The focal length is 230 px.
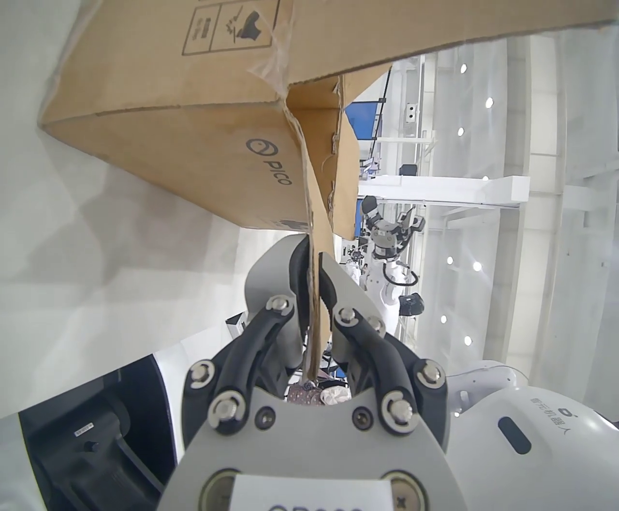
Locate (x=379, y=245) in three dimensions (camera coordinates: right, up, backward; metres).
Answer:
(0.159, 0.024, -0.573)

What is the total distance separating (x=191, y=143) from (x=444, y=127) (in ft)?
28.088

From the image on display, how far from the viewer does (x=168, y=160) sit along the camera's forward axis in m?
0.162

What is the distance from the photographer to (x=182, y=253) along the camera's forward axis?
267mm

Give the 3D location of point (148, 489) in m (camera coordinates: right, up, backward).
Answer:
(-0.420, -0.586, -0.518)

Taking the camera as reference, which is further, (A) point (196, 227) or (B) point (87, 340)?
(A) point (196, 227)

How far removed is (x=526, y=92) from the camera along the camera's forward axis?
16.464 feet

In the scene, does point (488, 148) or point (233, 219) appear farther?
point (488, 148)

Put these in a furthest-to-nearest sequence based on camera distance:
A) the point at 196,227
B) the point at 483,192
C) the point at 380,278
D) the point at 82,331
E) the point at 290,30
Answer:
the point at 483,192, the point at 380,278, the point at 196,227, the point at 82,331, the point at 290,30

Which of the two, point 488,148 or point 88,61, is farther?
point 488,148

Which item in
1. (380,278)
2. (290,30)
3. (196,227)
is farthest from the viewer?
(380,278)

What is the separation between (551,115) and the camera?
488.5 cm

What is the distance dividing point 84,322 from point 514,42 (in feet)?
29.059

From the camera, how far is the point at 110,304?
0.187m

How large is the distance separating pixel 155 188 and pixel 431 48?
0.816ft

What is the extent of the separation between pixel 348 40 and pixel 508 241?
7856mm

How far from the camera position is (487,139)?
6.002m

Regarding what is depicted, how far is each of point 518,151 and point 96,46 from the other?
7.956m

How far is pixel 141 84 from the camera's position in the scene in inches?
4.26

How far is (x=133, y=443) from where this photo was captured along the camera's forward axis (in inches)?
21.24

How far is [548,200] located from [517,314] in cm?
298.0

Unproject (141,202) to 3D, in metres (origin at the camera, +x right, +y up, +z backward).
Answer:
(-0.163, 0.050, -0.209)

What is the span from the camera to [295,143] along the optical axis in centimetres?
12.2
